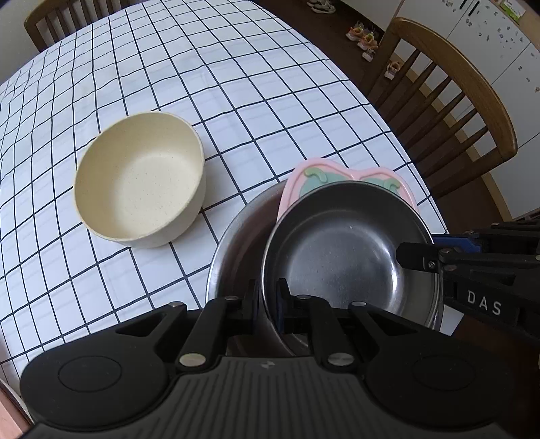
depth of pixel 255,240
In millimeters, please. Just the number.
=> 169
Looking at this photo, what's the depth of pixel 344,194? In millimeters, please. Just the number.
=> 156
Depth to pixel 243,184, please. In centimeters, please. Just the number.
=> 23.4
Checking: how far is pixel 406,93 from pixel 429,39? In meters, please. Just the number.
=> 0.193
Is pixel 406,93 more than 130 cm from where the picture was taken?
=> no
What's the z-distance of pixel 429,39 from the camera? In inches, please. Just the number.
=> 15.6
